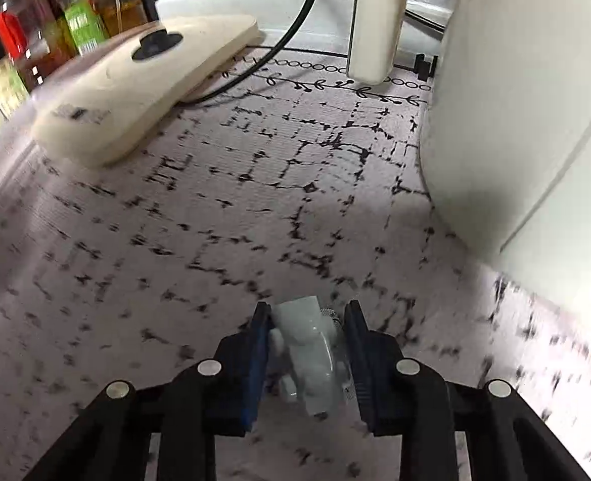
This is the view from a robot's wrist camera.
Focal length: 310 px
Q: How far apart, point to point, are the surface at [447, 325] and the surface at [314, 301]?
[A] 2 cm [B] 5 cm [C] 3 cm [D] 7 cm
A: [D] 7 cm
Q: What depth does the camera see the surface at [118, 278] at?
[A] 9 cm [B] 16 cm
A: [B] 16 cm
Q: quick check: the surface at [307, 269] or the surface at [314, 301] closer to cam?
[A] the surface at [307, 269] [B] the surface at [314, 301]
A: [B] the surface at [314, 301]
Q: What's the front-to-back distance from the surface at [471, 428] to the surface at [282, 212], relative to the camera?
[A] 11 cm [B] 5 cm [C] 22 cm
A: [A] 11 cm
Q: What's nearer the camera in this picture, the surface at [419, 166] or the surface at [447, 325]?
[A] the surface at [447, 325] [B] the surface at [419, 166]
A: [A] the surface at [447, 325]
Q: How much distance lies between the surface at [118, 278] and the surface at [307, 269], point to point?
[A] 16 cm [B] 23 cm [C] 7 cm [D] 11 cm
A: [D] 11 cm
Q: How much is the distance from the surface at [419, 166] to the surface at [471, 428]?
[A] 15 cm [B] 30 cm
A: [A] 15 cm
